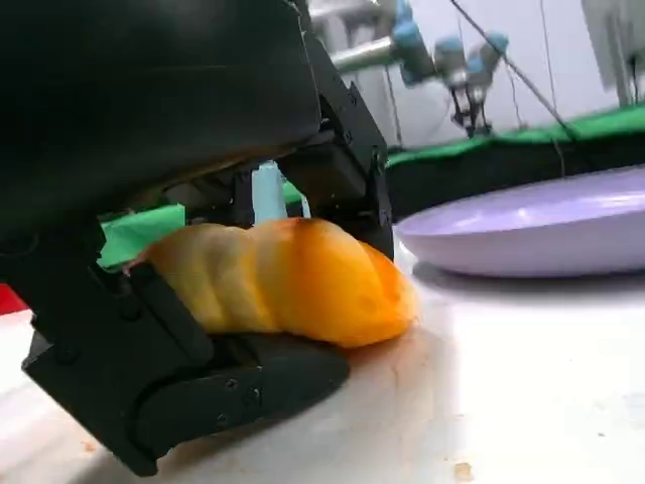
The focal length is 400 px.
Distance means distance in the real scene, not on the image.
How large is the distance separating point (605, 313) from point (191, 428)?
12.3 cm

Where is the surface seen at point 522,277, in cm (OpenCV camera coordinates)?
(8.5, 1.5, 17.4)

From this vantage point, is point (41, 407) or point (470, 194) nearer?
point (41, 407)

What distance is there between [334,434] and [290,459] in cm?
1.2

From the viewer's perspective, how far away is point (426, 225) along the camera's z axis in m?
0.26

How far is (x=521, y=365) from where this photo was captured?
10.3 cm

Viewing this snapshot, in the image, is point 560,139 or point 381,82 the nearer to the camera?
point 560,139

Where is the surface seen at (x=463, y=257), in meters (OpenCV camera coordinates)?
(0.061, 0.006, 0.179)

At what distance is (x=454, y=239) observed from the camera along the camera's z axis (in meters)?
0.18

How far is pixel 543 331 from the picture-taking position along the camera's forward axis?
0.393ft

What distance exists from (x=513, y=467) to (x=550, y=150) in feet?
2.72

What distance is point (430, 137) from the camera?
1.55 m

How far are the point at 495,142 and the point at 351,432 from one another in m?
0.81

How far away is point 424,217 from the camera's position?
26.8 centimetres

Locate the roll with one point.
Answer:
[286,278]

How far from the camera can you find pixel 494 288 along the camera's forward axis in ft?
0.56

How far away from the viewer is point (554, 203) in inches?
11.46
